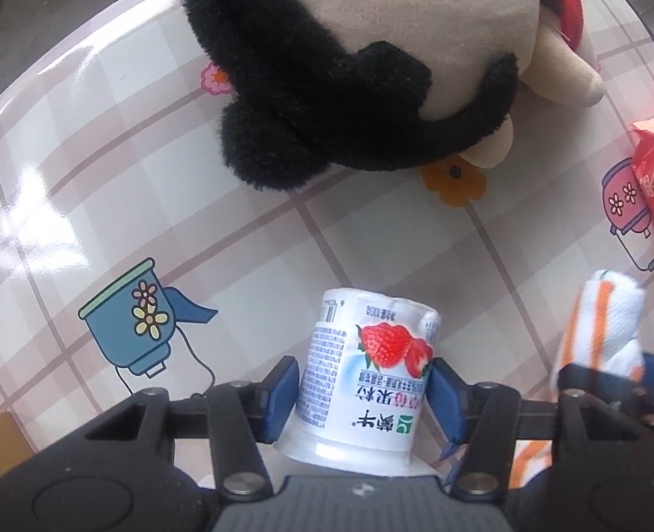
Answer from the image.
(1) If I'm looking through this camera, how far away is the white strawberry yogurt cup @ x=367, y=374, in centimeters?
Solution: 12.4 cm
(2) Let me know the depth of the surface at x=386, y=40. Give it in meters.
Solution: 0.099 m
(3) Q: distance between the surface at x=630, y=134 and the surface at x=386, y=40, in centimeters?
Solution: 21.9 cm
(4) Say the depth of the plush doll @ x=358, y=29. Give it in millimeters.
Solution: 97 mm
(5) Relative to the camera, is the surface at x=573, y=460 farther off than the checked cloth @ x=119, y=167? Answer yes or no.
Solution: no
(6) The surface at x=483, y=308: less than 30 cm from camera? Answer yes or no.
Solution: yes
